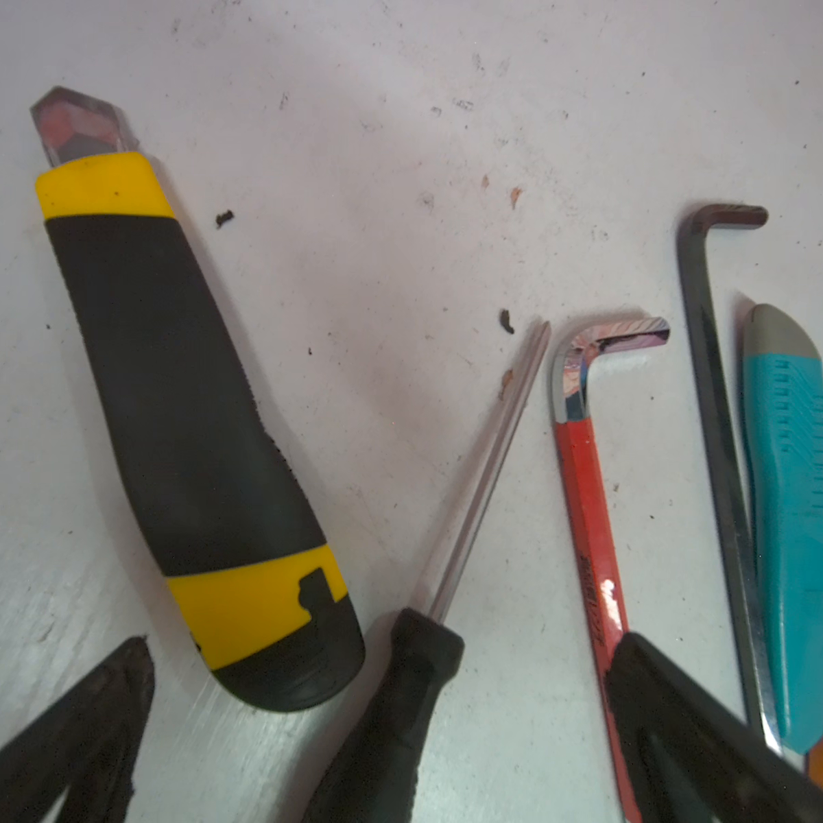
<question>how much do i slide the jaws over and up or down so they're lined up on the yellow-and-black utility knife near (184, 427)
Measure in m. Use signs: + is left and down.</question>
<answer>[0.045, -0.033]</answer>
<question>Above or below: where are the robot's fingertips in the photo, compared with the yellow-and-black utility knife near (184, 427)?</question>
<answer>below</answer>
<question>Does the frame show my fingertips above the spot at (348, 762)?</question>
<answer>yes</answer>
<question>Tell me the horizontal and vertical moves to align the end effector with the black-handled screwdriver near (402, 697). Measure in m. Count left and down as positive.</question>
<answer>[-0.008, 0.032]</answer>
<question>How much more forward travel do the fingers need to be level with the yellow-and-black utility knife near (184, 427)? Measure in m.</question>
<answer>0.037</answer>
